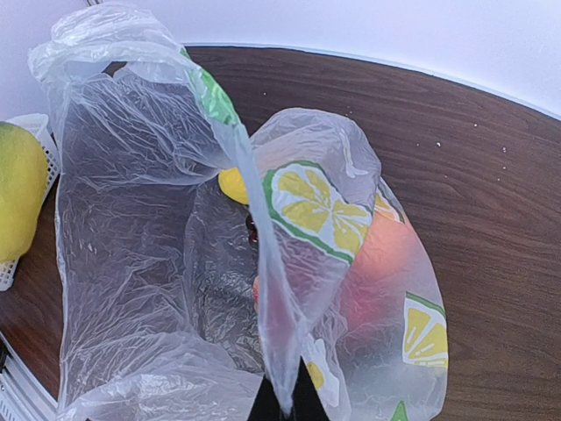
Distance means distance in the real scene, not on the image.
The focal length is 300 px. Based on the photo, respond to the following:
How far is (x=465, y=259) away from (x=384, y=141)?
0.189 m

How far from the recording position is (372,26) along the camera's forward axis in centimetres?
43.3

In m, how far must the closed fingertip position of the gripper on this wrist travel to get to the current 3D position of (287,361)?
0.013

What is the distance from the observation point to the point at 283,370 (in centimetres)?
7.8

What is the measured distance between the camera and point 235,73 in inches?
19.69

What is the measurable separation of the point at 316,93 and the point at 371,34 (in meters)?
0.160

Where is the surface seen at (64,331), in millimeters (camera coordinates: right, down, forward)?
(-311, 173, 315)

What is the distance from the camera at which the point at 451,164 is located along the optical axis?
0.355 m

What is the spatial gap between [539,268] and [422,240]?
0.171 meters

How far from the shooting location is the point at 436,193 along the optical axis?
34.0 cm

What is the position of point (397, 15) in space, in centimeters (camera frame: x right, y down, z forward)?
(18.6, -31.9, 39.6)

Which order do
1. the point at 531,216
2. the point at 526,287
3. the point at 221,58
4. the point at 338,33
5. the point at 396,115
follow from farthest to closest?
the point at 221,58
the point at 338,33
the point at 396,115
the point at 531,216
the point at 526,287

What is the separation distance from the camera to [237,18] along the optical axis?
0.513 m

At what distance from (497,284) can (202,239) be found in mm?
359

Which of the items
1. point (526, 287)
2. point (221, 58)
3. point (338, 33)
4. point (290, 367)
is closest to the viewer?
point (290, 367)

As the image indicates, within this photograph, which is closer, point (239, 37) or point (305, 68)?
point (305, 68)

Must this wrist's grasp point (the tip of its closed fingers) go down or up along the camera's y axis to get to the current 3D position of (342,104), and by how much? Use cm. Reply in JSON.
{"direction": "up", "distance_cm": 21.2}

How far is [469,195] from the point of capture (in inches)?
13.06

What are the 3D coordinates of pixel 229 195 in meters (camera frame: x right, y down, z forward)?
(-0.066, -0.016, 0.350)

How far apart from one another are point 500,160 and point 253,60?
1.496 feet

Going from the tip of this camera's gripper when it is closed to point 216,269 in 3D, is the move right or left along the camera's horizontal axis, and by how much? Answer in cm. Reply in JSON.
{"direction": "left", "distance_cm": 8.0}

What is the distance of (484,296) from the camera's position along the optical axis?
273 millimetres

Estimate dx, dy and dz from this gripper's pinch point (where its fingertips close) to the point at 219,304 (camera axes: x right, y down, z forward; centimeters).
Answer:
(-7.4, 5.2, 22.2)

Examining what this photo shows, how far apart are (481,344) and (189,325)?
1.073 ft

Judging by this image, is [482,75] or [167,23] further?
[167,23]

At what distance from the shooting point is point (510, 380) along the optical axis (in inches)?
8.80

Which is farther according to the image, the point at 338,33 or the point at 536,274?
the point at 338,33
